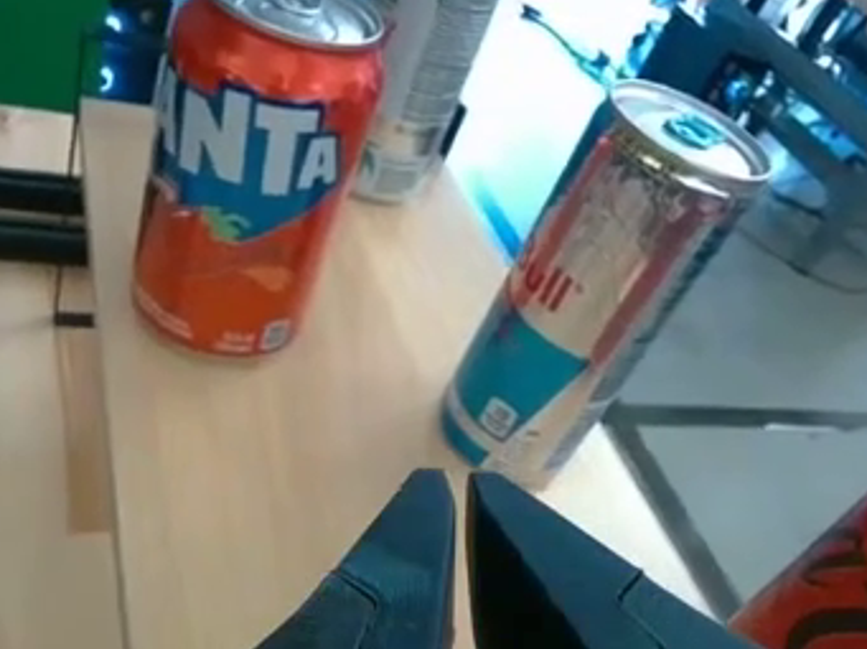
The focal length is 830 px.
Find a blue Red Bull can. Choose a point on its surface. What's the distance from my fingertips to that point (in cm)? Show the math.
Where the fingertips would meet: pixel (480, 513), depth ≈ 10.9 cm
Blue Red Bull can: pixel (652, 192), depth ≈ 22.2 cm
Ahead = object depth - fingertip depth = 22.2 - 10.9 = 11.3 cm
Right of the fingertips ≈ 5.7 cm
Down from the fingertips ≈ -6.7 cm
Straight-line distance = √(ahead² + right² + down²) = √(11.3² + 5.7² + (-6.7)²) = 14.3 cm
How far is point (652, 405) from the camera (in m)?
2.111
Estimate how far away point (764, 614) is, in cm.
20.2
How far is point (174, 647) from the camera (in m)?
0.217
